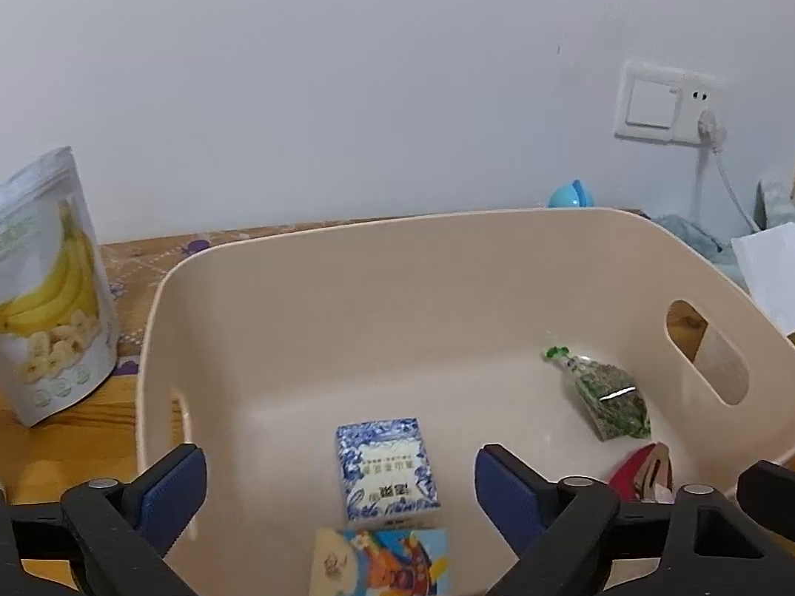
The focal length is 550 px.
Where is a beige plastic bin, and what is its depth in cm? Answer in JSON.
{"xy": [492, 251], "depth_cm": 31.7}
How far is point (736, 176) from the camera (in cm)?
59.3
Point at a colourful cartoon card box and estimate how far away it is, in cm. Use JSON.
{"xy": [381, 566], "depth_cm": 23.4}
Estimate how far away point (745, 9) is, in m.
0.447
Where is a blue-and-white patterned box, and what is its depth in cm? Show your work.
Location: (388, 470)
Edges: (340, 476), (429, 463)
Span in the image = sqrt((429 - 340)^2 + (476 - 463)^2) = 90 px
Physical span ≈ 4.7 cm
Depth = focal length * physical span / span in the image = 550 * 4.7 / 90 = 28.7 cm
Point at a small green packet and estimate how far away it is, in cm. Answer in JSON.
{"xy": [603, 393], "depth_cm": 31.0}
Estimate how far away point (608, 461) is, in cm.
30.1
